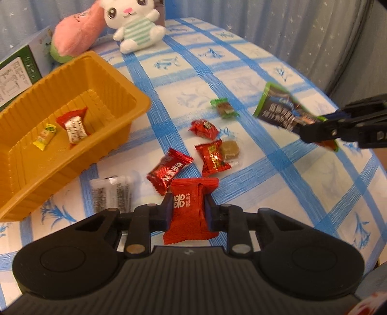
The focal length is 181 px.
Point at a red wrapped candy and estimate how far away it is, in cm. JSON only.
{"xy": [169, 171], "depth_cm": 19.2}
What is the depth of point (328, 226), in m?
0.16
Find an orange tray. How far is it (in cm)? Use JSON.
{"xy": [116, 80], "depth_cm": 20.3}
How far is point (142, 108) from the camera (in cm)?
17.6
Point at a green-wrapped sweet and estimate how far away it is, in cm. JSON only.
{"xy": [224, 108], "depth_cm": 24.8}
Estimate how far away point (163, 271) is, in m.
0.05
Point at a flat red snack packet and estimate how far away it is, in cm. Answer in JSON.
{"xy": [191, 211], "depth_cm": 13.8}
